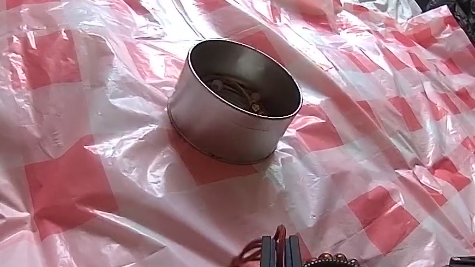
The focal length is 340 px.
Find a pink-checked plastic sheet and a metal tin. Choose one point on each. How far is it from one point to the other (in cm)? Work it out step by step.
Pink-checked plastic sheet: at (29, 209), depth ≈ 16.4 cm
Metal tin: at (228, 110), depth ≈ 22.0 cm
Gap in the image plane ≈ 13.4 cm
Depth gap = 22.0 - 16.4 = 5.6 cm
Distance = sqrt(gap in the image plane^2 + depth gap^2) = sqrt(13.4^2 + 5.6^2) = 14.5 cm
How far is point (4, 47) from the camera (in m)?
0.185
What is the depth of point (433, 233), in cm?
28.2
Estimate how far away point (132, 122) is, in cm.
22.1
